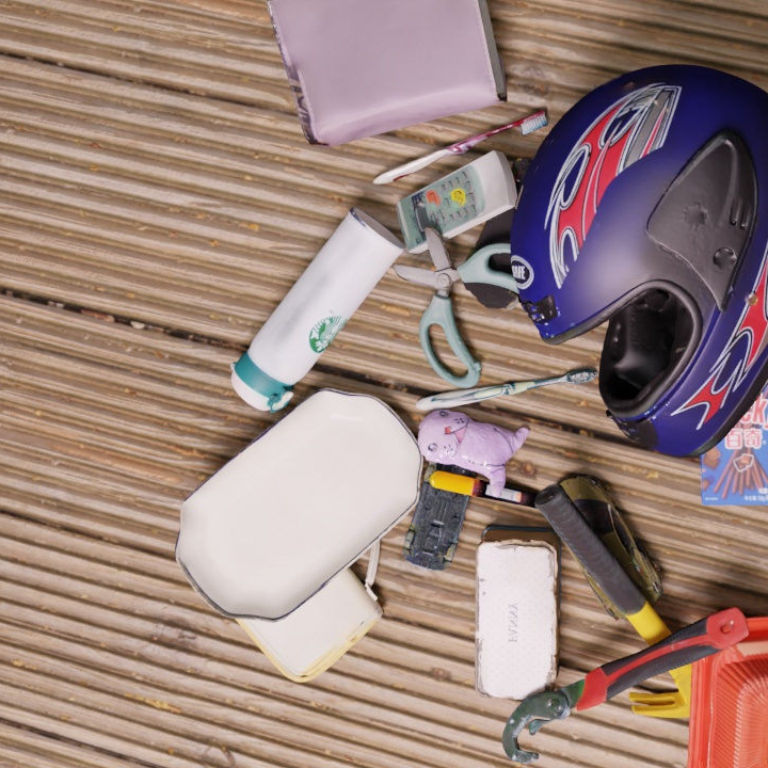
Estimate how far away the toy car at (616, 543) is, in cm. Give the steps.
Edges: (573, 473), (652, 603)
Actual size across the line of sight: about 15.5 cm
Size in the image = sqrt((652 - 573)^2 + (603 - 473)^2) = 152 px
Focal length: about 980 px
Distance from the camera = focal length * actual size / size in the image = 980 * 15.5 / 152 = 99.9 cm
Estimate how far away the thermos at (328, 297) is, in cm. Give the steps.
Edges: (381, 225), (245, 403)
Actual size across the line of sight: about 22.8 cm
Size in the image = sqrt((381 - 245)^2 + (403 - 225)^2) = 224 px
Distance from the camera = focal length * actual size / size in the image = 980 * 22.8 / 224 = 99.8 cm
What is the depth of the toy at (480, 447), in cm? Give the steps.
Edges: (421, 420), (509, 460)
Actual size across the line of sight: about 9.8 cm
Size in the image = sqrt((509 - 421)^2 + (460 - 420)^2) = 97 px
Distance from the camera = focal length * actual size / size in the image = 980 * 9.8 / 97 = 99.0 cm
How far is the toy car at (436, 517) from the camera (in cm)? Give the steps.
Edges: (453, 466), (423, 567)
Actual size across the line of sight: about 11.0 cm
Size in the image = sqrt((453 - 423)^2 + (567 - 466)^2) = 105 px
Distance from the camera = focal length * actual size / size in the image = 980 * 11.0 / 105 = 102.7 cm
